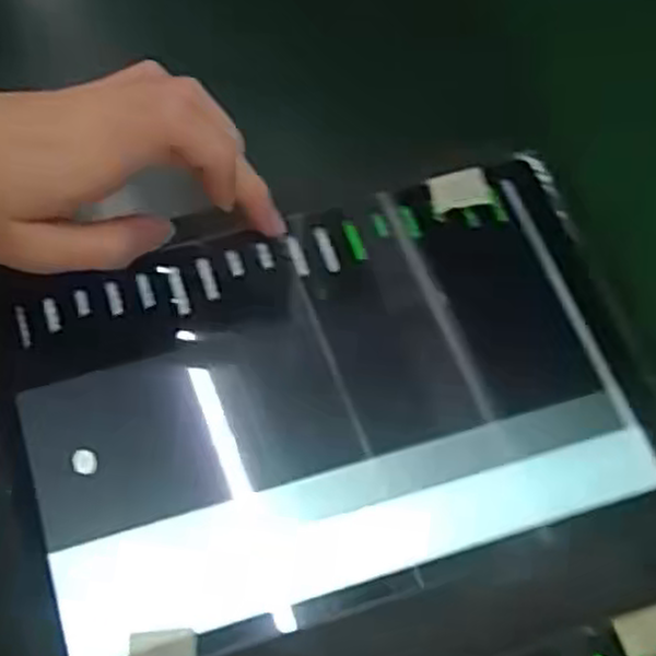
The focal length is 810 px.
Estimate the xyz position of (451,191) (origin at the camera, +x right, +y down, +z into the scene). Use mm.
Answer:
(54, -60, 377)

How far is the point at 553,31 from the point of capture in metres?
0.854

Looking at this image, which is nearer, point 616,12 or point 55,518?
point 55,518

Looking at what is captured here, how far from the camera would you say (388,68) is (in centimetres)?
93.7

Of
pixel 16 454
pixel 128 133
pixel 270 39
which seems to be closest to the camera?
pixel 128 133

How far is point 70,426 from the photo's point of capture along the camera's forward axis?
311 millimetres

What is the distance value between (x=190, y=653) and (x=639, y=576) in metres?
0.168

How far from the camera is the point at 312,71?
950 mm

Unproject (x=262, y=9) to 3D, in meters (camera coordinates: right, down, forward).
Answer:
(-0.072, -0.340, 0.902)

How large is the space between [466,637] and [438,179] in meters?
0.198

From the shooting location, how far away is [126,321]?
1.093 ft

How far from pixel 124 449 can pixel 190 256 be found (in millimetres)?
89

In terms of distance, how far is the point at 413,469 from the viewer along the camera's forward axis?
316 millimetres

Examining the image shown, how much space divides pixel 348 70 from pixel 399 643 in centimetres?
76.9

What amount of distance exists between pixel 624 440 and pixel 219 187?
185 millimetres

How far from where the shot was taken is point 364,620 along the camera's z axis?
0.946 ft

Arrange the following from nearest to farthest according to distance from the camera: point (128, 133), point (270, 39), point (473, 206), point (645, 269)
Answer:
point (128, 133), point (473, 206), point (645, 269), point (270, 39)

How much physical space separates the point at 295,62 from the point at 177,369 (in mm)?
700

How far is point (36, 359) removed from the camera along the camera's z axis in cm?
32.2

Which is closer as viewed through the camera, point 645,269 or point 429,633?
point 429,633

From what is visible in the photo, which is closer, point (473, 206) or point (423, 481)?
point (423, 481)

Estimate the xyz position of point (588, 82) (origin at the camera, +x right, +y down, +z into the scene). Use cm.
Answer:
(26.4, -24.9, 88.3)

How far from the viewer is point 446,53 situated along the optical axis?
35.92 inches
